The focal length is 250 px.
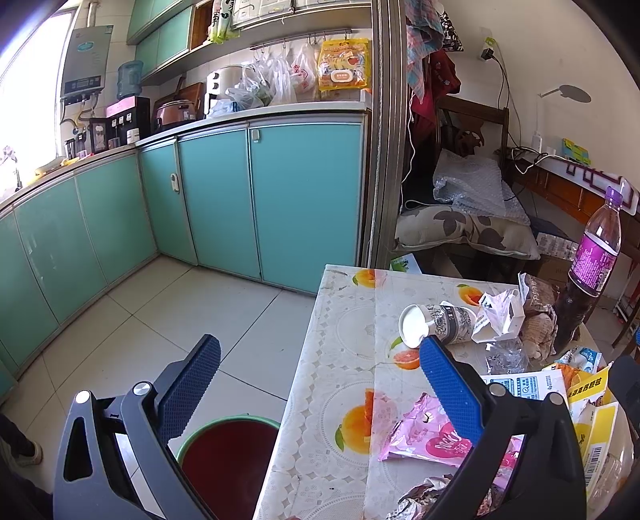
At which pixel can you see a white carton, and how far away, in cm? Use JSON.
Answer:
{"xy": [516, 386], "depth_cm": 15.0}

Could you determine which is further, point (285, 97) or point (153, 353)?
point (285, 97)

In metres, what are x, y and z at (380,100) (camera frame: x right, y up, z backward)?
(0.119, 0.335, -0.394)

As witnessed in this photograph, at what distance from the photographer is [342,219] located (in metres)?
0.813

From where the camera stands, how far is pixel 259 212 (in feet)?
3.009

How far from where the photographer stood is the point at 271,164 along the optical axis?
0.797 m

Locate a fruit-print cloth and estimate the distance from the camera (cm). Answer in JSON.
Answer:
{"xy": [340, 360], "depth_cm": 25.7}

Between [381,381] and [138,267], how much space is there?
5.105 feet

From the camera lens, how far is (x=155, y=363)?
712mm

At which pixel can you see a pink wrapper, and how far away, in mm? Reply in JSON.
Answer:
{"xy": [424, 436], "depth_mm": 152}

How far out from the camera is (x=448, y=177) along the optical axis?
25.03 inches

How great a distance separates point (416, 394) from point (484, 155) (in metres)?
1.156

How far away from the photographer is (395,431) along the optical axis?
0.588ft

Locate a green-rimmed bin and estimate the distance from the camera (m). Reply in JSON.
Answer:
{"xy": [240, 421], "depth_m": 0.374}

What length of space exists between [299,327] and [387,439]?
2.481ft

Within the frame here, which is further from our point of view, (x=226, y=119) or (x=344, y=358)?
(x=226, y=119)

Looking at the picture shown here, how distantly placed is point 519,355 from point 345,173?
676 millimetres

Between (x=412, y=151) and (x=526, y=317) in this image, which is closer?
(x=526, y=317)

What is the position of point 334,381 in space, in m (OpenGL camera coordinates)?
(0.014, -0.115, -0.234)

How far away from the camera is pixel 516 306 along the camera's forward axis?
0.594 ft

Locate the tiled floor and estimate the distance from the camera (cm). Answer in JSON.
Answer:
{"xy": [160, 320], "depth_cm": 90.1}

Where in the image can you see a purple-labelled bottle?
[592,260]

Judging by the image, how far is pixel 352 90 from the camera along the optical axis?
0.911 m
